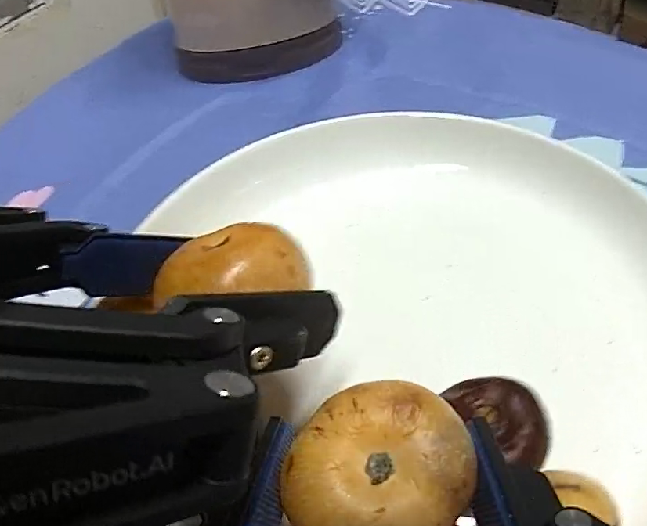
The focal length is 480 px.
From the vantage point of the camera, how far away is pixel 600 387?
0.16 metres

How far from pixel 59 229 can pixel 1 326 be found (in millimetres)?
69

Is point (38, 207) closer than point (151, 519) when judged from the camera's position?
No

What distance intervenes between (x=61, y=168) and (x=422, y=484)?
0.34 metres

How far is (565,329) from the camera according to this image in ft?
0.59

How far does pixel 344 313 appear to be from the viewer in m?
0.20

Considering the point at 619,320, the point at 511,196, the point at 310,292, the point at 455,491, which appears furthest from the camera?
the point at 511,196

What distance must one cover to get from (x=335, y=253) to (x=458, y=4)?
0.40 meters

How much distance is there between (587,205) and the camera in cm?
20.7

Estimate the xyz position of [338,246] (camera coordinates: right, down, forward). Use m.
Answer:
(0.007, -0.008, 0.225)

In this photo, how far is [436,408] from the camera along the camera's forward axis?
102 millimetres

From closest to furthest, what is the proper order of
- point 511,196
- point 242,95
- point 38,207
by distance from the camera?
point 511,196 → point 38,207 → point 242,95

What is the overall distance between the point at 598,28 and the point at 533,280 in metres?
1.19

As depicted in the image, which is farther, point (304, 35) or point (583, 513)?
point (304, 35)

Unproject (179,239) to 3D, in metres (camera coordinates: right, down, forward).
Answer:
(-0.045, -0.008, 0.147)

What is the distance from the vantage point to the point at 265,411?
0.17 m

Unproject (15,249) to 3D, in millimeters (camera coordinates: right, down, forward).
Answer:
(-84, -6, 111)

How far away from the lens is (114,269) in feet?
0.43

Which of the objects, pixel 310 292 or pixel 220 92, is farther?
pixel 220 92

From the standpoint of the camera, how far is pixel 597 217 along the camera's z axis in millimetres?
203

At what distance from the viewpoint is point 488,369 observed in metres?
0.17

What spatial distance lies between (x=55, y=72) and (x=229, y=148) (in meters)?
1.19

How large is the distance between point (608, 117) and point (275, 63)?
0.27 m
